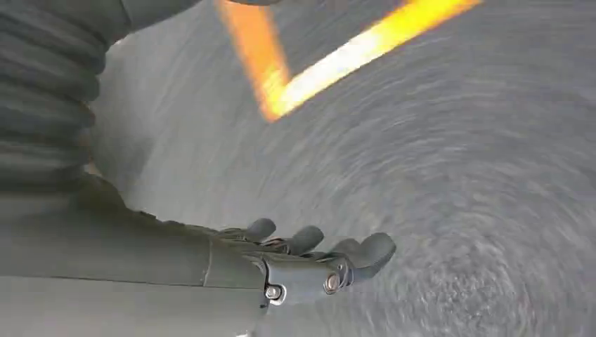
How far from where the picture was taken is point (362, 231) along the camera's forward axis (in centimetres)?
81.6
